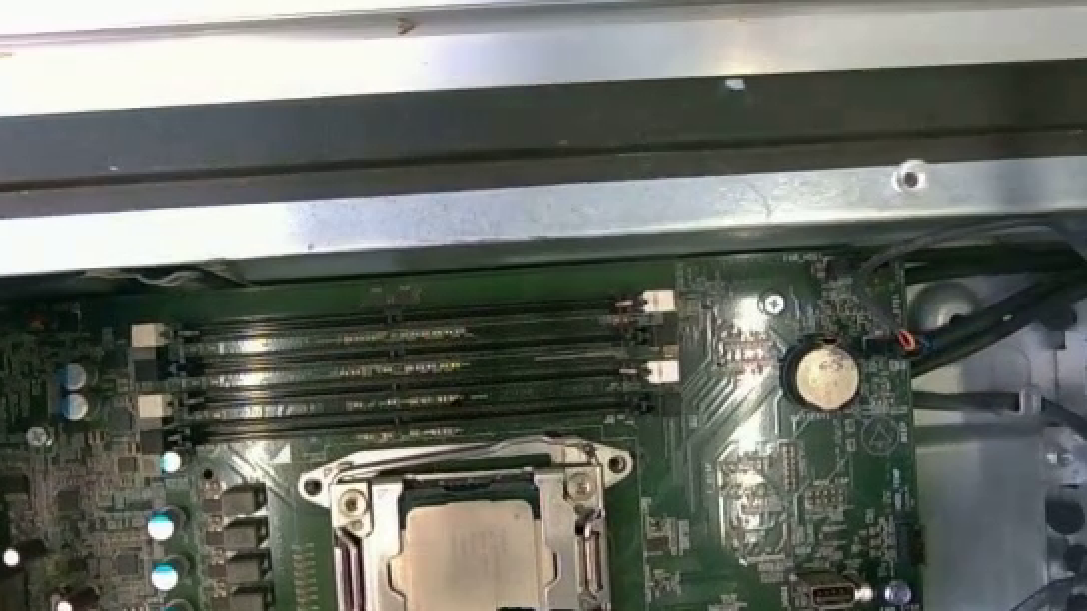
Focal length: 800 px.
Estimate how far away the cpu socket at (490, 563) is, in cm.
24.3
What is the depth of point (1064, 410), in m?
0.260
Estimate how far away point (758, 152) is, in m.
0.097
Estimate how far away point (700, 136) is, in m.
0.096
